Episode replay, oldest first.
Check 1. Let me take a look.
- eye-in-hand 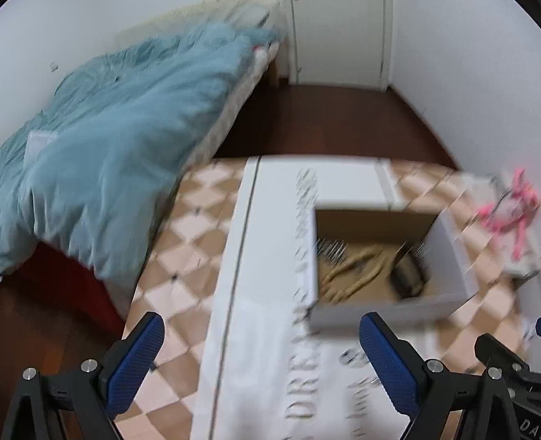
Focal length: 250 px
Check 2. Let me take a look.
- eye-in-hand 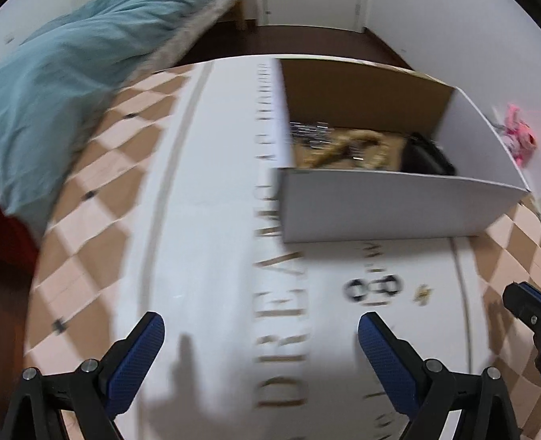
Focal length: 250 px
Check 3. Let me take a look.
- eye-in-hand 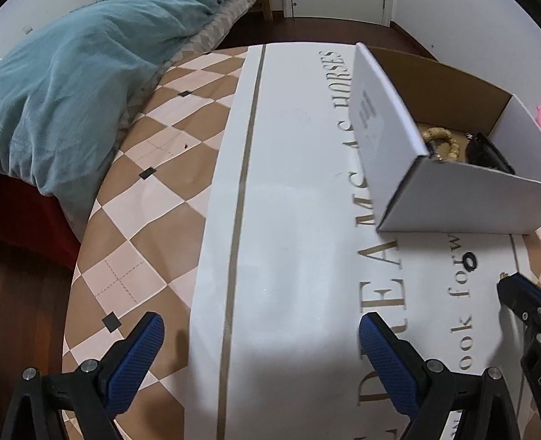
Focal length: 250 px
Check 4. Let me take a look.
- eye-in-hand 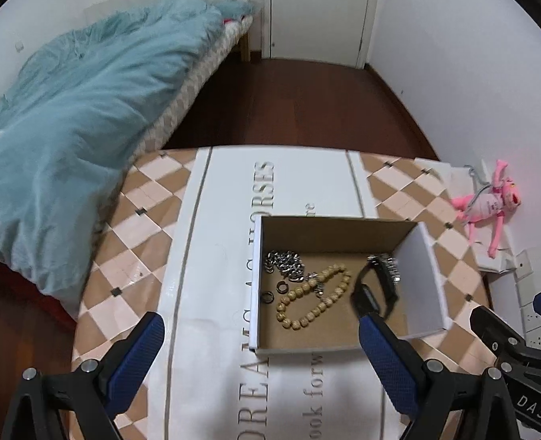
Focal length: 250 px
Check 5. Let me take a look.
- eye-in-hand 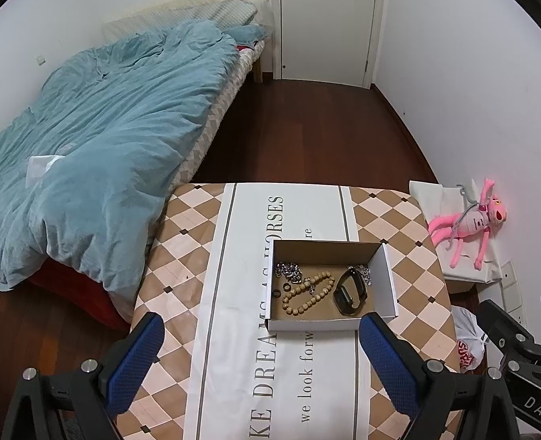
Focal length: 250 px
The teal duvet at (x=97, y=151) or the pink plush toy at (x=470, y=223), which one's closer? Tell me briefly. Closer: the teal duvet
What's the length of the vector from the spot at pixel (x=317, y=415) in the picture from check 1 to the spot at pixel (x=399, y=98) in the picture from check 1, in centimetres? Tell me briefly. Approximately 224.8 cm.
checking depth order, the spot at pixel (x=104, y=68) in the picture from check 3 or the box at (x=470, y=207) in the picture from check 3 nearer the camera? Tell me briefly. The box at (x=470, y=207) in the picture from check 3 is nearer.
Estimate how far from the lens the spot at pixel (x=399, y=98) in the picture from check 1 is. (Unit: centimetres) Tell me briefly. 171.4 cm or so.
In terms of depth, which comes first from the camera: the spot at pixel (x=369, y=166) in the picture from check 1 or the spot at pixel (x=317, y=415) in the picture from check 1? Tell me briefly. The spot at pixel (x=317, y=415) in the picture from check 1, by the look of it.
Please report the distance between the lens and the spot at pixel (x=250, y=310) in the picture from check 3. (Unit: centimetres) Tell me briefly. 12.6 cm, roughly.
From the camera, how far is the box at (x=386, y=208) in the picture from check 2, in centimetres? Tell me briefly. 11.8 cm, roughly.
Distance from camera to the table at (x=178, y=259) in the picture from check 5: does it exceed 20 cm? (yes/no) Yes
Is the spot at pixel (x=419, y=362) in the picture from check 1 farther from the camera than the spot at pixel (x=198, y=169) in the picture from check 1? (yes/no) No
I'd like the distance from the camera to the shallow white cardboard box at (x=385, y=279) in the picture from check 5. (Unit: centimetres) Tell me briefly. Estimated at 32.6 cm.
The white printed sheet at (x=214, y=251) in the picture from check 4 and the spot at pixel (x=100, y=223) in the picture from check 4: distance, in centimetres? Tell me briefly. Close to 18.1 cm.
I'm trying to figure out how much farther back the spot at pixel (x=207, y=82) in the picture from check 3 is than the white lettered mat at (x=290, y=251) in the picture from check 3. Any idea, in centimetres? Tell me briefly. That's about 10.4 cm.
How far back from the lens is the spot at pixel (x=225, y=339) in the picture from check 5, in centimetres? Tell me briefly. Maybe 32.6 cm.
